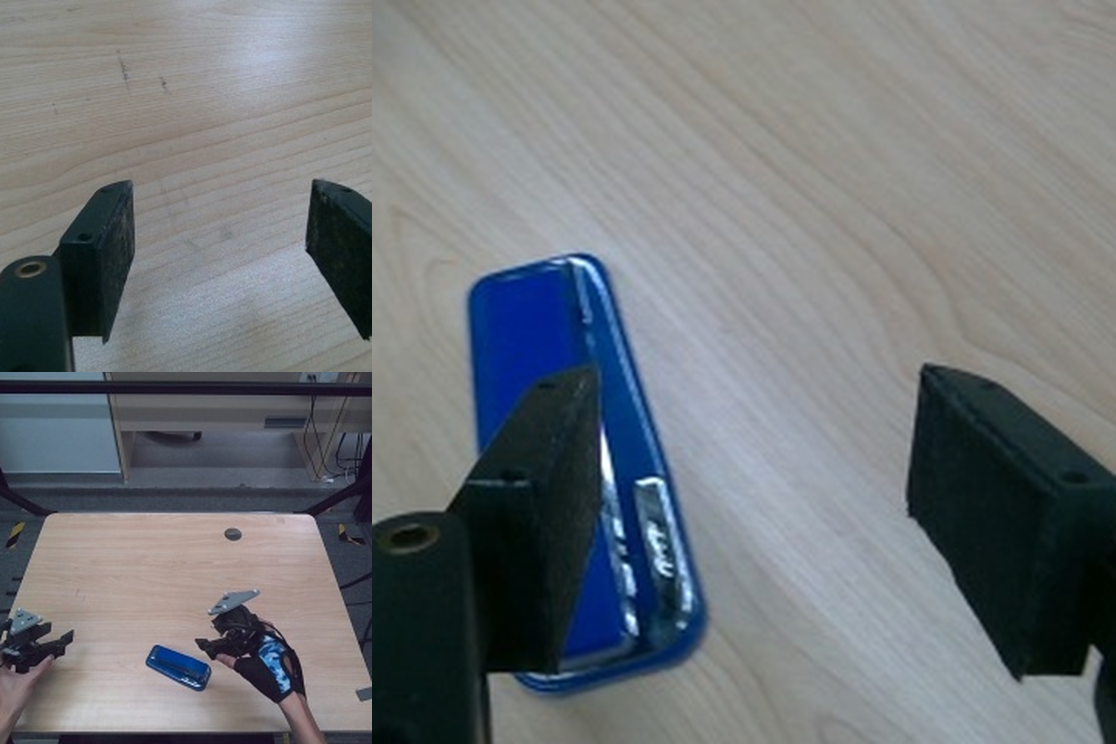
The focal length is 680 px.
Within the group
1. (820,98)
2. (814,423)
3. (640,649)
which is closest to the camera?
(640,649)

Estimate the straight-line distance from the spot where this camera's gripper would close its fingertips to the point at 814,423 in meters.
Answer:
0.107

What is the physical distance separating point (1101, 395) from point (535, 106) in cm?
23.4

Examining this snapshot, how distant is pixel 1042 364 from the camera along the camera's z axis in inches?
8.93

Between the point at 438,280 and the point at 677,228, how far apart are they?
0.288ft

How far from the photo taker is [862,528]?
20.4cm

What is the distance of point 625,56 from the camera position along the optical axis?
0.910ft

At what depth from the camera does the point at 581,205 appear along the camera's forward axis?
9.76 inches

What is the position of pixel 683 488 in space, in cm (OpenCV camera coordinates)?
(-1.9, 3.6, 20.8)

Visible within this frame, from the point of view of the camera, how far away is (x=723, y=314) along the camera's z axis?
23.1cm

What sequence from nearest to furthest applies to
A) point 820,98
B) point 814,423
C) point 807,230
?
point 814,423 < point 807,230 < point 820,98

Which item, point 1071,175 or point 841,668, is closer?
point 841,668

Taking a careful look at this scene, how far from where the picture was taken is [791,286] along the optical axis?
236 millimetres

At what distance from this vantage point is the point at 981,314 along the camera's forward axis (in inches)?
9.21

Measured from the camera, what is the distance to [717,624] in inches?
7.58

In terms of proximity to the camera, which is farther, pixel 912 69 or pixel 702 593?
pixel 912 69

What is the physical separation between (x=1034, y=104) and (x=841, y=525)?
185mm

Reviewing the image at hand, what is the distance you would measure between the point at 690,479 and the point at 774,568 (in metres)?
0.037

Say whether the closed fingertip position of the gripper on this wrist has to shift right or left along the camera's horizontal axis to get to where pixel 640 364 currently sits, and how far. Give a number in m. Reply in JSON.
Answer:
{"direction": "left", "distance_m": 0.036}

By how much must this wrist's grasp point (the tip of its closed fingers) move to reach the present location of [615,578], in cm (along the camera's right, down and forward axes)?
(-3.5, 4.8, 6.4)

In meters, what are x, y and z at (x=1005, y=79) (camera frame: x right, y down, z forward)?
(0.104, -0.117, 0.275)

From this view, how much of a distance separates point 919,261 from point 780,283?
50 mm

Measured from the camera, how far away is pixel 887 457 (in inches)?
8.40

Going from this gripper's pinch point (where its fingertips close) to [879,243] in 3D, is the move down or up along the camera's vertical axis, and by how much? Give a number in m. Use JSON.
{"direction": "up", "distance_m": 0.052}

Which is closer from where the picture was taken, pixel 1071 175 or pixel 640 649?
pixel 640 649

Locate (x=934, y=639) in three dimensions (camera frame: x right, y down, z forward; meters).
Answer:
(0.053, 0.075, 0.193)

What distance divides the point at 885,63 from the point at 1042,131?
6.8 cm
